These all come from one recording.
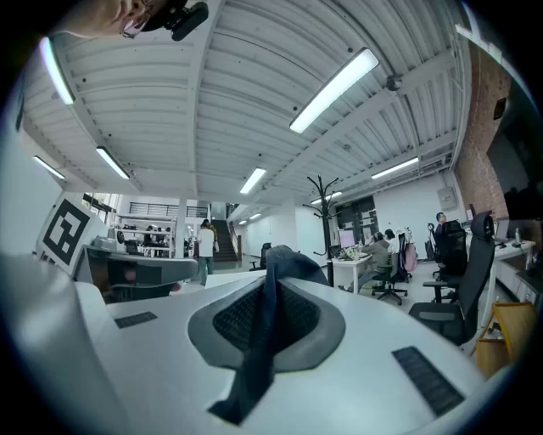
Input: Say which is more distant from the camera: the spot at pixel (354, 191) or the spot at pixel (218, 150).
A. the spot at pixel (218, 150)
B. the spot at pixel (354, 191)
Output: B. the spot at pixel (354, 191)
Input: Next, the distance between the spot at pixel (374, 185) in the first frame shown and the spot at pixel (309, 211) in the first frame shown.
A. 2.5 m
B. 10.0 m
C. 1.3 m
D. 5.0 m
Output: A. 2.5 m
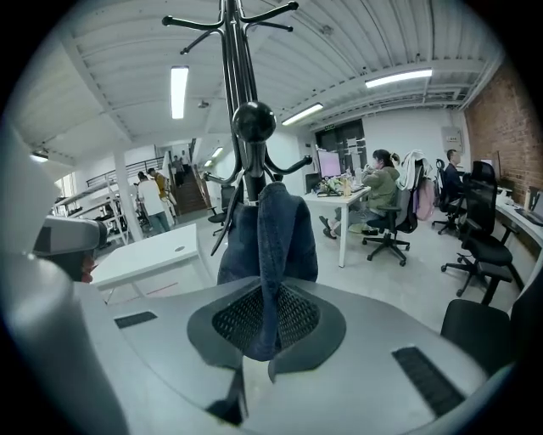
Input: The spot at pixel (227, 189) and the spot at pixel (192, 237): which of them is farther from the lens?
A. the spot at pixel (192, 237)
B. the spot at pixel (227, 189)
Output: B. the spot at pixel (227, 189)
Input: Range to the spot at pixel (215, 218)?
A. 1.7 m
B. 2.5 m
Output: B. 2.5 m
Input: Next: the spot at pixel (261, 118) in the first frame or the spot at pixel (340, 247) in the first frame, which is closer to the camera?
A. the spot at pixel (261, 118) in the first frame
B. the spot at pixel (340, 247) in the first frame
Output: A. the spot at pixel (261, 118) in the first frame
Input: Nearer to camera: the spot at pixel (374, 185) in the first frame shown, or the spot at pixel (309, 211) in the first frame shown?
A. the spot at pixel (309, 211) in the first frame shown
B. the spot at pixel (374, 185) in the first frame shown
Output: B. the spot at pixel (374, 185) in the first frame shown
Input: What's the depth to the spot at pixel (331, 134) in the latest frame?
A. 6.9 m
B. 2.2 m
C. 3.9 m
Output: C. 3.9 m
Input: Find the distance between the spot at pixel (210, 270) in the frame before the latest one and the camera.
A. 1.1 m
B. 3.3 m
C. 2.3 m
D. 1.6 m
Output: B. 3.3 m
